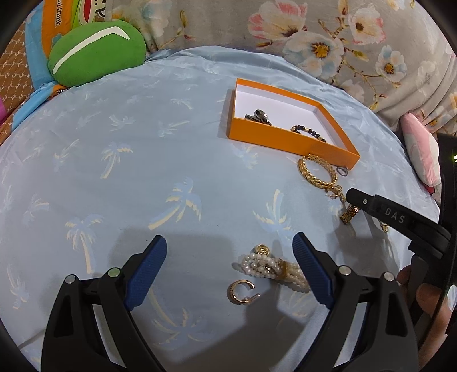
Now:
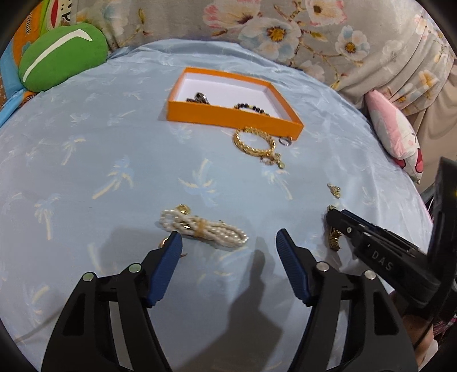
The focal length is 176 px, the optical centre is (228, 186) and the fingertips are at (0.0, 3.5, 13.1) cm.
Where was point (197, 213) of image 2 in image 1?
[278, 255]
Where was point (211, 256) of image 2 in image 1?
[290, 298]
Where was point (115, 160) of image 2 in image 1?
[174, 182]
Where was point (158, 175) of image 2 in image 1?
[230, 206]
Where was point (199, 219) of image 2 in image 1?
[282, 262]
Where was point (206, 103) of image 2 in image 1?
[267, 122]
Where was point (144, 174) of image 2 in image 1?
[214, 204]
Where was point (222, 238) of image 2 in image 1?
[302, 280]
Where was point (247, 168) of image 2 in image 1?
[316, 202]
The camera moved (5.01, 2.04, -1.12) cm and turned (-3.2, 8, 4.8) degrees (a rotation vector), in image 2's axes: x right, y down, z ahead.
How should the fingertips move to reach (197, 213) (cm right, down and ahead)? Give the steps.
Same point in image 1: (278, 255)
Lens distortion: small
With the camera's turn undone = (278, 255) rotated by (3.2, -8, -4.8) degrees = (256, 239)
Parallax in x = 256 - 197 = 59 px
Pixels from centre = 256 - 228 = 28 px
Depth = (focal length × move right - pixels from centre × move ahead) / parallax = (176 × 5.01 - 28 × (-1.12)) / 59 = (881.76 - (-31.36)) / 59 = 913.12 / 59 = 15.5 cm
Right of the camera = (x - centre x) × depth / focal length = (197 - 228) × 15.5 / 176 = -2.7 cm
Down from the camera = (y - centre y) × depth / focal length = (213 - 186) × 15.5 / 176 = 2.4 cm
From the fingertips = (right, down, depth) - fingertips = (-2.7, 2.4, 15.5) - (0.0, 3.5, 13.1) = (-2.7, -1.1, 2.4) cm
Between the fingers? no
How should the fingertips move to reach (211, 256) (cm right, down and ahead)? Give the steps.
Same point in image 1: (290, 298)
Lens distortion: too large to triangulate
Estimated depth ≈ 12.6 cm
Right of the camera ≈ -1.3 cm
Down from the camera ≈ 5.3 cm
From the fingertips = (right, down, depth) - fingertips = (-1.3, 5.3, 12.6) - (0.0, 3.5, 13.1) = (-1.3, 1.8, -0.5) cm
Between the fingers? maybe
